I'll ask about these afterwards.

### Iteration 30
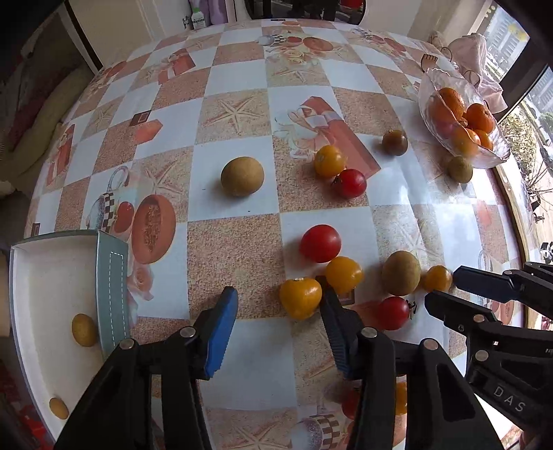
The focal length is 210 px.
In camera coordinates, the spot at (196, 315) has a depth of 4.9 in.

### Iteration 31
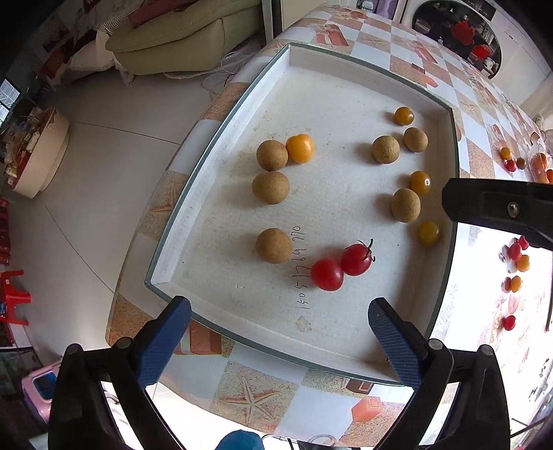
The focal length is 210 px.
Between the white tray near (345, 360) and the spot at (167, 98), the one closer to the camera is the white tray near (345, 360).
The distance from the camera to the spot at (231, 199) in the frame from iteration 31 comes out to 6.9 in.
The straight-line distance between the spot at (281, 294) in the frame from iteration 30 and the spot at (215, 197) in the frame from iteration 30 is 3.2 in.
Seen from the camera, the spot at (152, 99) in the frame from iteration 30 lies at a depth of 6.9 in.
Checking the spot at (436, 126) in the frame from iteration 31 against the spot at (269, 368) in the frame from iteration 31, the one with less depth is the spot at (269, 368) in the frame from iteration 31.
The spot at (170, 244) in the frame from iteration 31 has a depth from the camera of 5.9 in.
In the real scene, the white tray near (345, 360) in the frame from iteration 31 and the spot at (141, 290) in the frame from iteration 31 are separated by 7.4 in, point to point.
